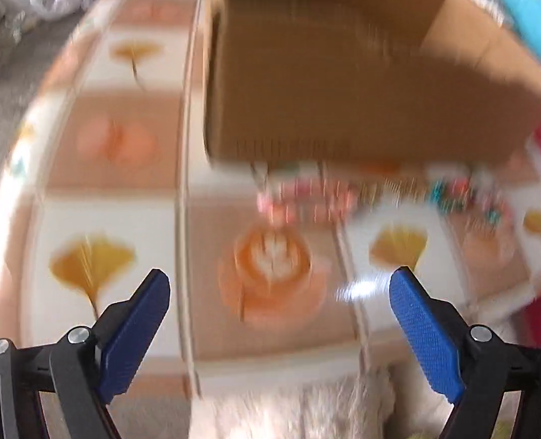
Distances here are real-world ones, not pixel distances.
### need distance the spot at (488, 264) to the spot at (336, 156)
16.1cm

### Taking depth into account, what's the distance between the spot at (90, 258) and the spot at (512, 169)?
41.1cm

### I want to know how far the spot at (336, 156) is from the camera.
21.2cm

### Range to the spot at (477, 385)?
5.3cm

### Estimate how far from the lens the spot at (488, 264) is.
21.3cm

